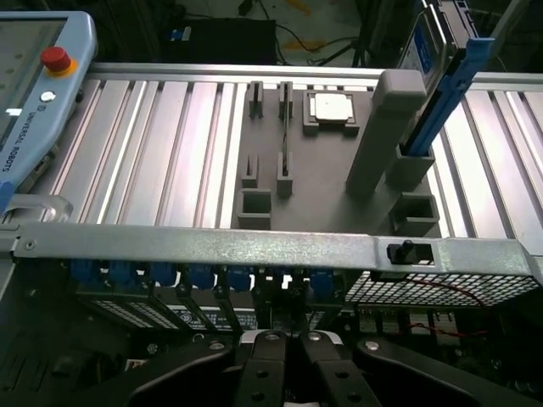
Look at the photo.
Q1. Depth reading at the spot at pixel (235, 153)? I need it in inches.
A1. 15 inches

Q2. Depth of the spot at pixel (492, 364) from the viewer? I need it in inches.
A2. 10 inches

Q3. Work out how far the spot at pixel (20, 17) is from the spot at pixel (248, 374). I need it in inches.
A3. 24 inches

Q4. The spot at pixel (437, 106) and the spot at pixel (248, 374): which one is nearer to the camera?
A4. The spot at pixel (248, 374)

